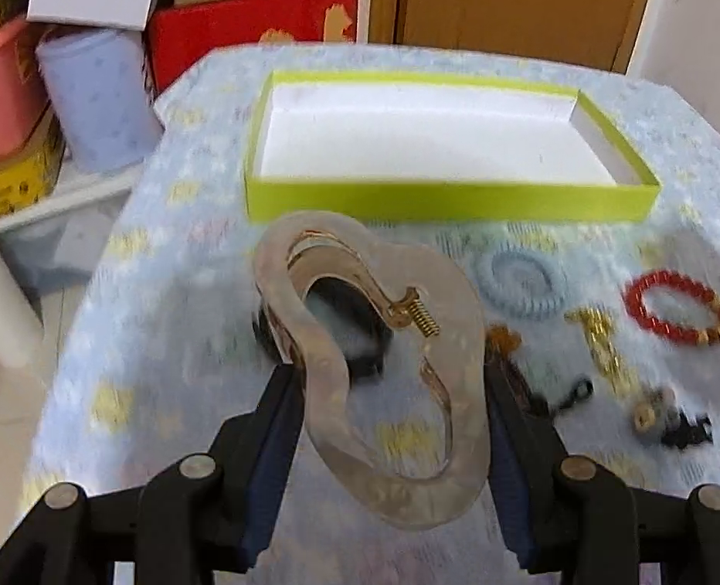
40 centimetres — is the point at (136, 113) closer than that to the camera? Answer yes or no. No
Tell me the distance between the point at (136, 113) and the point at (191, 76). Measure in centimetres. 30.2 centimetres
Less than 10 centimetres between the lens and the point at (101, 579)? Answer yes or no. Yes
